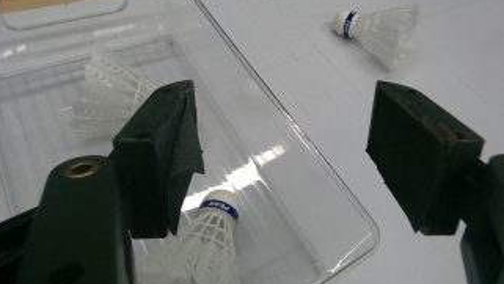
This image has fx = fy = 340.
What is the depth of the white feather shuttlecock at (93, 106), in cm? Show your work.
Real size: about 5.2 cm
Edges: (74, 131), (127, 65)
Apparent size = sqrt((127 - 74)^2 + (131 - 65)^2) = 85 px
Distance = focal length * real size / apparent size = 340 * 5.2 / 85 = 20.8 cm
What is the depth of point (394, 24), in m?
0.310
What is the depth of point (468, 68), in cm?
37.1
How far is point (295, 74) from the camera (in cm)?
31.9
